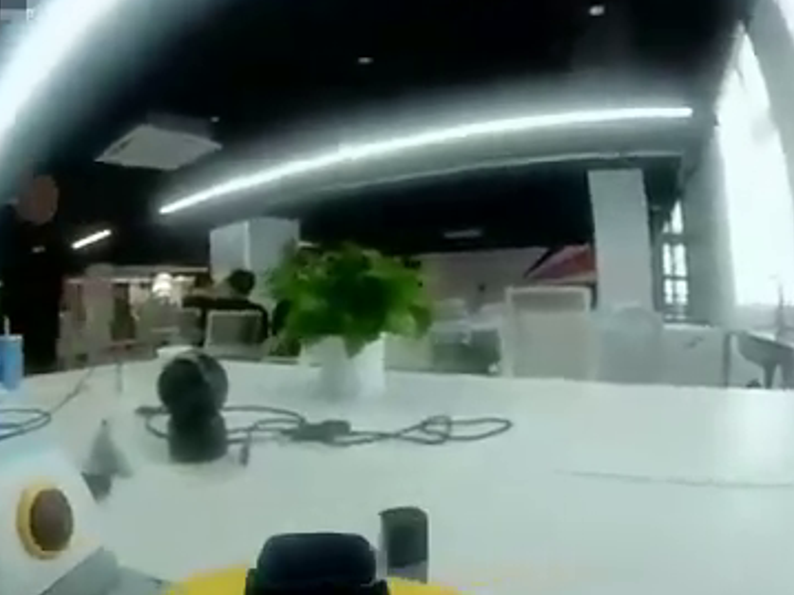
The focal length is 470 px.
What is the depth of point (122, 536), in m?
0.362
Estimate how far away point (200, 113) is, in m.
3.194
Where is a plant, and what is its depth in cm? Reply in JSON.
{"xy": [348, 293], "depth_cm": 86.7}
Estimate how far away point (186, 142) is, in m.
3.410
